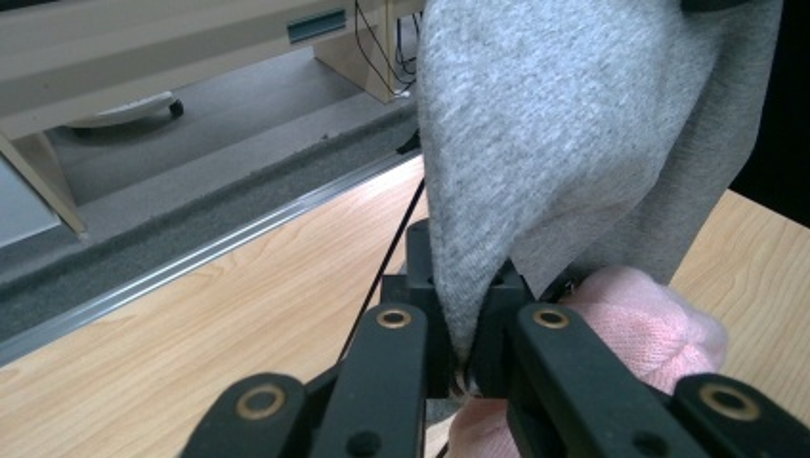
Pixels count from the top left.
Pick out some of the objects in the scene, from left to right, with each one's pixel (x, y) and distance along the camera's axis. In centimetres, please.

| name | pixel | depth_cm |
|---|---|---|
| beige desk | [60, 62] | 96.9 |
| beige desk | [136, 380] | 32.4 |
| pink cloth | [656, 333] | 13.7 |

